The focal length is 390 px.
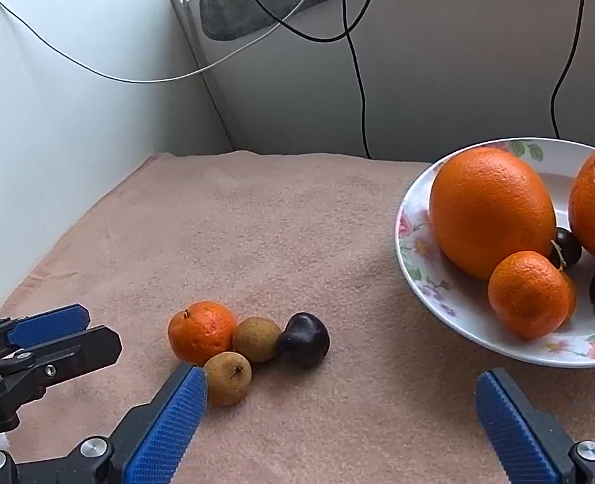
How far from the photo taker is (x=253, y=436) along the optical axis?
17.3 cm

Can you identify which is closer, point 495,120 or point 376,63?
point 495,120

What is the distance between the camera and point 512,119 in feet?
1.154

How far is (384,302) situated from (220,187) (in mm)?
221

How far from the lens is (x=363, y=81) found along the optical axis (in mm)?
422

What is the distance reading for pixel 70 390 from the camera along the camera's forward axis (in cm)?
23.2

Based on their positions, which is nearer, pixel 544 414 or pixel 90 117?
pixel 544 414

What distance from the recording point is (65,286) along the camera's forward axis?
34.3 centimetres

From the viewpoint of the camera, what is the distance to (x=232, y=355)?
0.192 metres

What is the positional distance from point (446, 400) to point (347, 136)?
0.395 meters

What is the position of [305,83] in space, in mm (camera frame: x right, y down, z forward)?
(7, -206, 469)

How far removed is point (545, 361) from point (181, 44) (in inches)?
23.43

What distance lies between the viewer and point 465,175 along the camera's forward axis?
169 millimetres

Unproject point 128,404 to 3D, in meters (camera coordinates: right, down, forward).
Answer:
(-0.108, 0.099, 0.209)

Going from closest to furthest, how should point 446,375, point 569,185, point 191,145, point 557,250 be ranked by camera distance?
point 557,250 < point 446,375 < point 569,185 < point 191,145

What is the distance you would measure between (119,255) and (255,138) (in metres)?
0.320

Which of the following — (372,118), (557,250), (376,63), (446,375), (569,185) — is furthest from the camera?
(372,118)

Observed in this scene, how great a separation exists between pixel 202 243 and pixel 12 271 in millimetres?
266

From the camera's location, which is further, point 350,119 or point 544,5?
point 350,119

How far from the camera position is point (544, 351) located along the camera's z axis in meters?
0.127

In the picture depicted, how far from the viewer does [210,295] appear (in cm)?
26.1

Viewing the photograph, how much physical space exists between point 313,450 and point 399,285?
0.106 metres

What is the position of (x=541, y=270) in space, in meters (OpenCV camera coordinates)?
(0.094, 0.010, 0.127)
